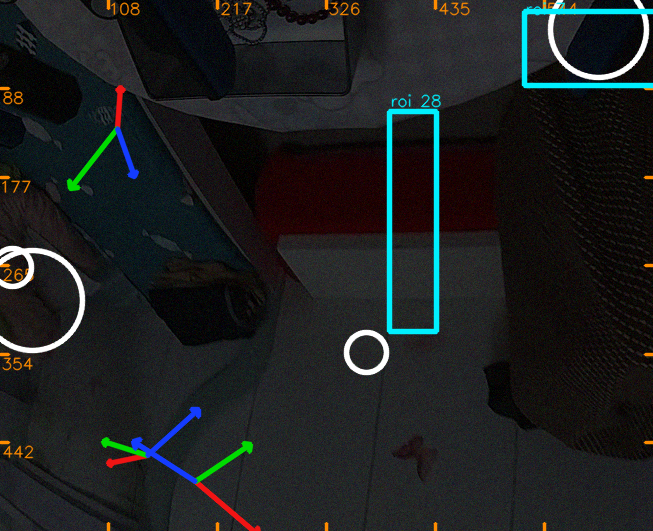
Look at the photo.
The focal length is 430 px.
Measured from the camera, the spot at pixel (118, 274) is 143.7 cm away.
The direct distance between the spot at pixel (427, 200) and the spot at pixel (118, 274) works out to 111.7 cm.
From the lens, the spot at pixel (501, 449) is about 102.6 cm away.
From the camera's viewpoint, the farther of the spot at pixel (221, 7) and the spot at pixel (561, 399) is the spot at pixel (561, 399).
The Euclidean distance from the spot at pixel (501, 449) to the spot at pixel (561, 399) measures 51.9 cm.
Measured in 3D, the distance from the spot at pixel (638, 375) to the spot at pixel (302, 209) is 92.4 cm.
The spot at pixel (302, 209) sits 116.5 cm from the camera.
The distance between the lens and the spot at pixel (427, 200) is 106.3 cm.
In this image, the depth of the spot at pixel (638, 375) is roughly 40.7 cm.
